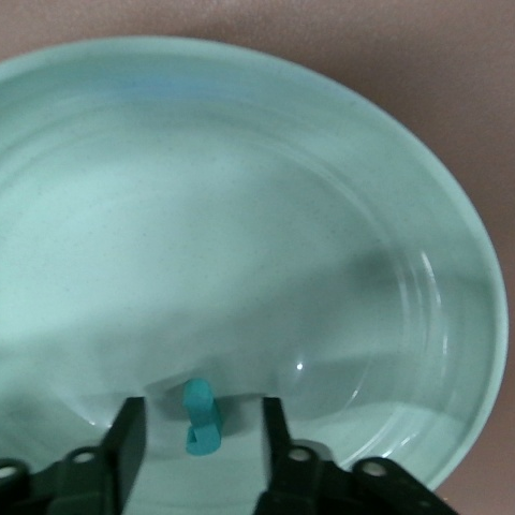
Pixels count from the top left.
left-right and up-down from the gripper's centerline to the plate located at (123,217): Left: 0.8 inches, up: 3.1 inches.
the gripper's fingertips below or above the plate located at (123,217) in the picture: Below.
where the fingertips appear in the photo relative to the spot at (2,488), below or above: Above.
